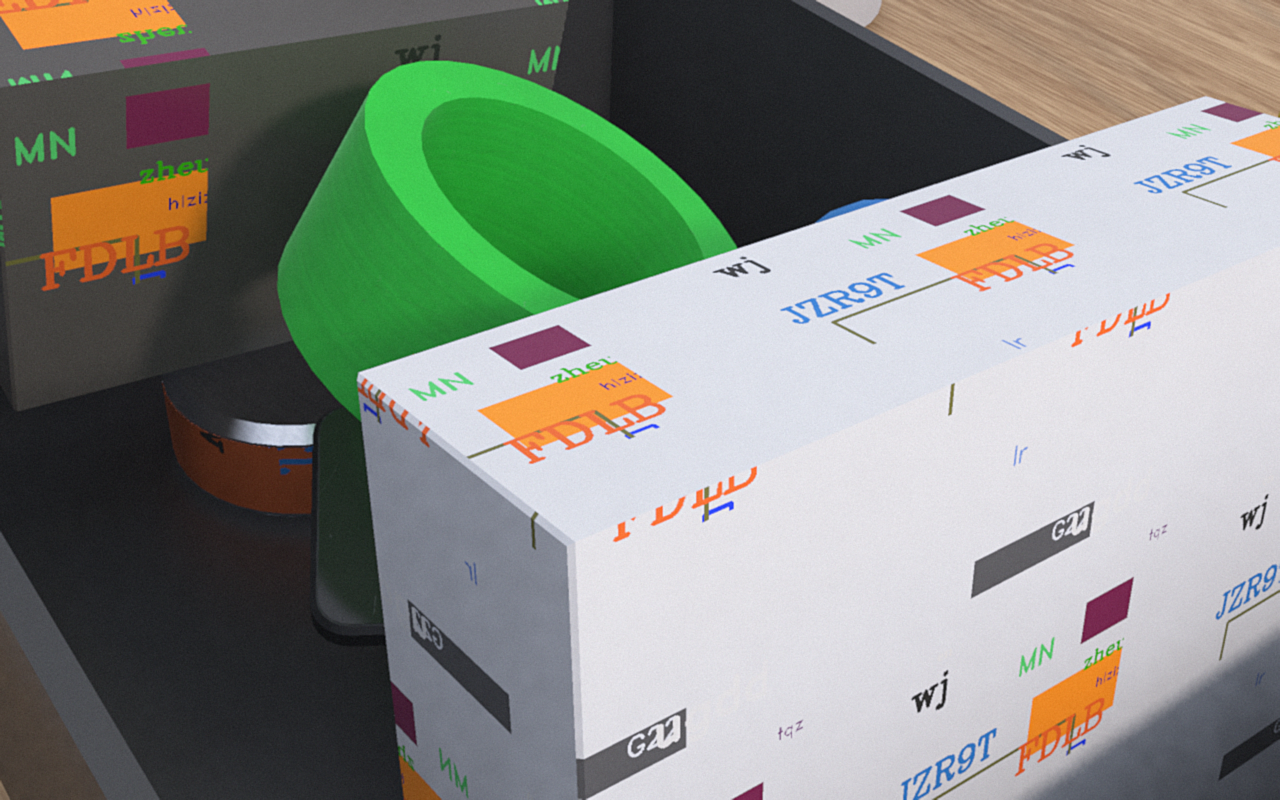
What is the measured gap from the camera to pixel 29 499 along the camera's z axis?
1.587 ft

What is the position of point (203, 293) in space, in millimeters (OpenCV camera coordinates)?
(-117, -28, 431)

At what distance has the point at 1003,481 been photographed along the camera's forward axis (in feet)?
0.865

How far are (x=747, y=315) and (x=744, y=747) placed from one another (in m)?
0.070

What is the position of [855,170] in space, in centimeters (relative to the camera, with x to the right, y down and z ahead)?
(6.8, -7.3, 51.2)

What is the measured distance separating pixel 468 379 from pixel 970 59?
0.563m

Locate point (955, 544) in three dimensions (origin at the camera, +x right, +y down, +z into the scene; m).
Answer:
(0.051, 0.023, 0.262)

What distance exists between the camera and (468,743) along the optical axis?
0.258 metres

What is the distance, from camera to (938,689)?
0.906ft

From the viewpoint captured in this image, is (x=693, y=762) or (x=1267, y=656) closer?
(x=693, y=762)

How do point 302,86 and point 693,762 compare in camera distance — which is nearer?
point 693,762

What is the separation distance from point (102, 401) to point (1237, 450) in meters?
0.359

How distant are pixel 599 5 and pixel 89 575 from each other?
0.898 feet

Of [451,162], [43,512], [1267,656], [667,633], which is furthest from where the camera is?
[43,512]

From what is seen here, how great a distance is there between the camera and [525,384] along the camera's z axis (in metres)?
0.247

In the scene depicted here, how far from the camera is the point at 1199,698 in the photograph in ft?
1.116

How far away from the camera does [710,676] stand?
0.237 m

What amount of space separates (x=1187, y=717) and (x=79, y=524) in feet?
1.028

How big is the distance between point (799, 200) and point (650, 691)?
0.334 meters

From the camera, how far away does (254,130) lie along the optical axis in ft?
1.331

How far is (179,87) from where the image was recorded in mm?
385

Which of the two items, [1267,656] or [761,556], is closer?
[761,556]

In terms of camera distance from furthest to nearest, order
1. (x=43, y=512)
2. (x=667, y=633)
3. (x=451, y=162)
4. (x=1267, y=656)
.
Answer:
(x=43, y=512), (x=451, y=162), (x=1267, y=656), (x=667, y=633)
